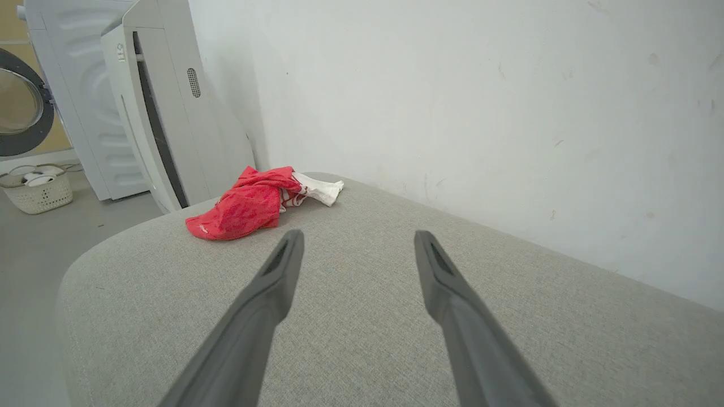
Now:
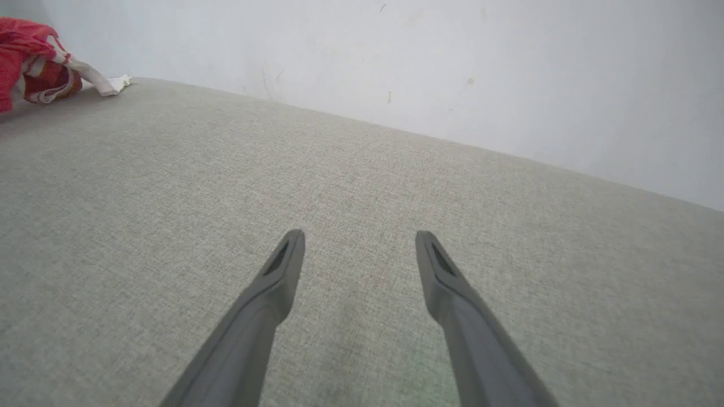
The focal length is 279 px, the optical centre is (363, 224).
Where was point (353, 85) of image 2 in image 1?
[514, 200]
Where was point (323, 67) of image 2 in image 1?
[486, 182]
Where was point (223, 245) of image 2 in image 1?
hidden
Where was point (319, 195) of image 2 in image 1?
[549, 352]
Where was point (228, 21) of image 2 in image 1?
[405, 139]
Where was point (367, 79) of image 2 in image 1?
[531, 197]
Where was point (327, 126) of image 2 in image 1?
[517, 259]
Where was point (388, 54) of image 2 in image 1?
[558, 180]
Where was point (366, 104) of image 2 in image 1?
[525, 216]
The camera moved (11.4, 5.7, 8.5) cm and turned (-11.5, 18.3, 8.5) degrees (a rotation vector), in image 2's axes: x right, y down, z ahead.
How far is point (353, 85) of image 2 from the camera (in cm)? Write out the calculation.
Match in image 1: (514, 200)
Lens distortion: small
Corrected for the turn = (514, 200) rotated by (11.5, -18.3, -8.5) degrees = (408, 133)
Parallax in x = 408 - 353 = 55 px
Pixels from centre = 408 - 363 = 45 px
Depth = (focal length * move right - pixels from centre * move ahead) / parallax = (279 * 11.4 - 45 * 8.5) / 55 = (3180.6 - 382.5) / 55 = 2798.1 / 55 = 50.9 cm
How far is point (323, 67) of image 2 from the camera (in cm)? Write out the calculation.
Match in image 1: (486, 182)
Lens distortion: small
Corrected for the turn = (486, 182) rotated by (11.5, -18.3, -8.5) degrees = (382, 117)
Parallax in x = 382 - 323 = 59 px
Pixels from centre = 382 - 363 = 19 px
Depth = (focal length * move right - pixels from centre * move ahead) / parallax = (279 * 11.4 - 19 * 8.5) / 59 = (3180.6 - 161.5) / 59 = 3019.1 / 59 = 51.2 cm
